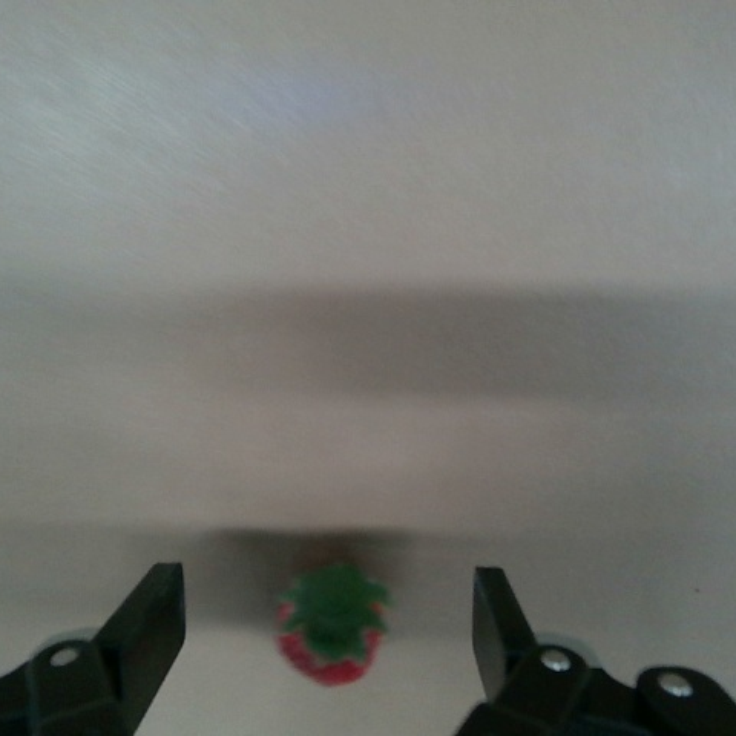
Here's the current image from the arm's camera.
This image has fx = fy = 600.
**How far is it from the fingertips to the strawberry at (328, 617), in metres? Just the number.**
0.01

